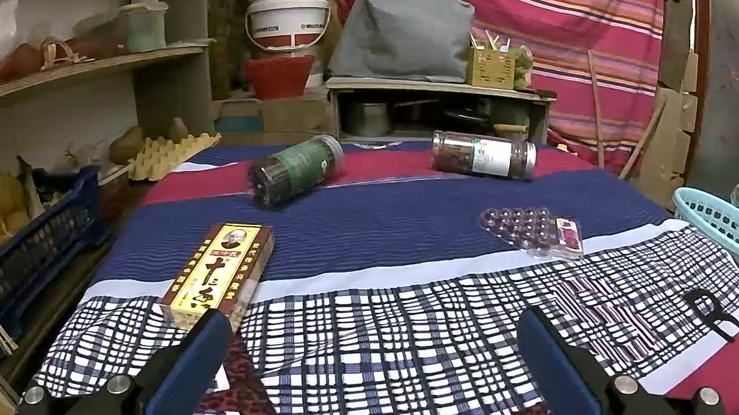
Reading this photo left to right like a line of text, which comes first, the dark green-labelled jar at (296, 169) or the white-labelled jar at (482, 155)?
the dark green-labelled jar

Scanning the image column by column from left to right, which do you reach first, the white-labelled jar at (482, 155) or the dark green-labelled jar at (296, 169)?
the dark green-labelled jar

